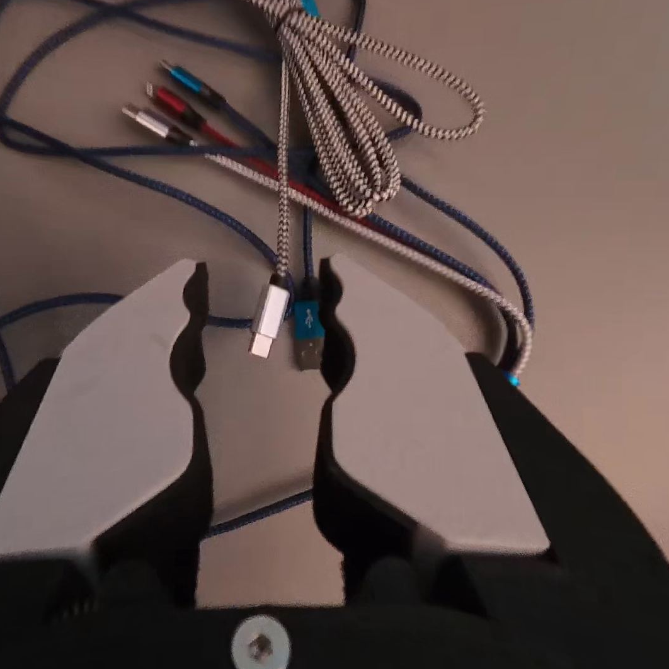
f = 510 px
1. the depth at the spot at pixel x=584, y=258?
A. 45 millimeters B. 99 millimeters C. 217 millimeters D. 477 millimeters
C. 217 millimeters
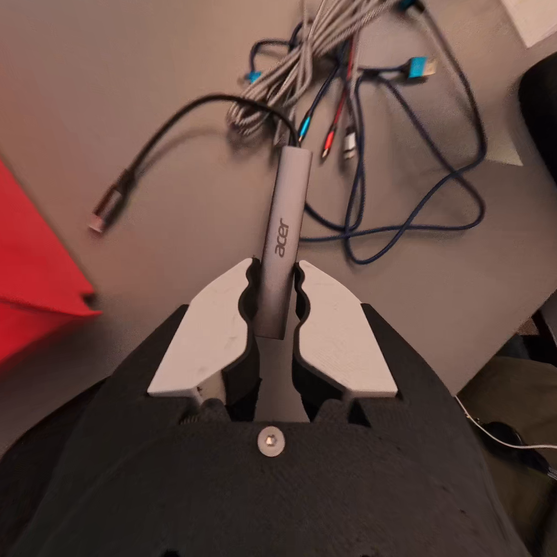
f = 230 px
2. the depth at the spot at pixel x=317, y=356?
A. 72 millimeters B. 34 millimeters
A. 72 millimeters
